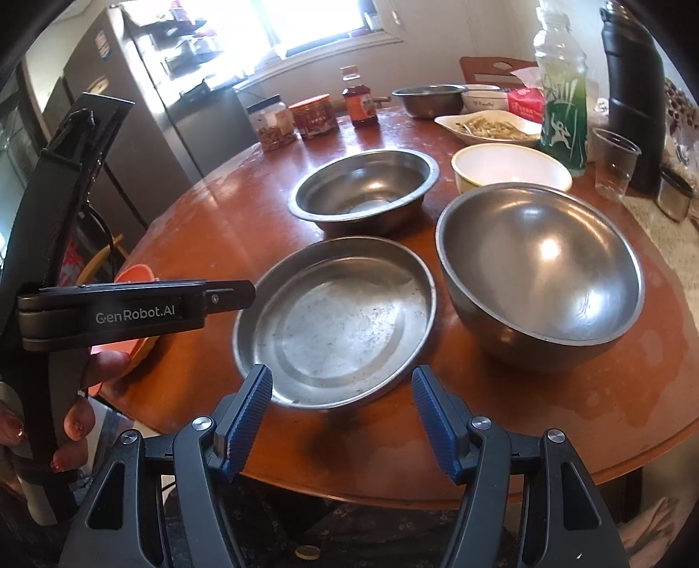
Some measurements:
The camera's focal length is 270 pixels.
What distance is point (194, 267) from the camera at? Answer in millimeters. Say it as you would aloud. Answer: three hundred seven millimetres
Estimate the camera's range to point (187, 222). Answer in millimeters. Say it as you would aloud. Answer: four hundred forty millimetres
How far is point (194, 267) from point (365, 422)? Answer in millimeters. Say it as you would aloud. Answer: two hundred eighty-eight millimetres
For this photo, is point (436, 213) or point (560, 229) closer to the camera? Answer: point (560, 229)
